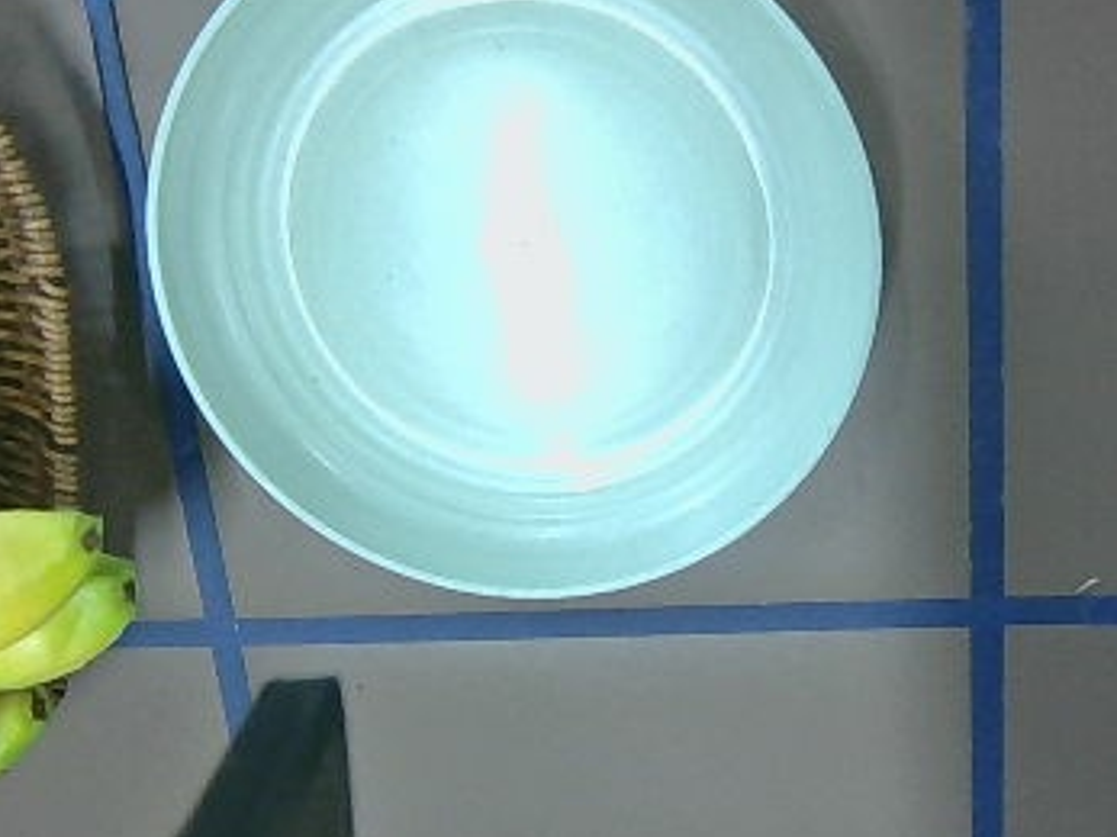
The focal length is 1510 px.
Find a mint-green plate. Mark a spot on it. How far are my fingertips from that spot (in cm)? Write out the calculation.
Where the fingertips would meet: at (796, 702), depth ≈ 15.9 cm
Mint-green plate: at (516, 259), depth ≈ 41.6 cm
Forward = object depth − fingertip depth = 41.6 − 15.9 = 25.7 cm
Right of the fingertips ≈ -5.9 cm
Down from the fingertips ≈ -6.0 cm
Straight-line distance = √(forward² + right² + down²) = √(25.7² + (-5.9)² + (-6.0)²) = 27.0 cm
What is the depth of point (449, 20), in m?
0.39
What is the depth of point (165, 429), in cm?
45.1
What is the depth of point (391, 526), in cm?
43.2
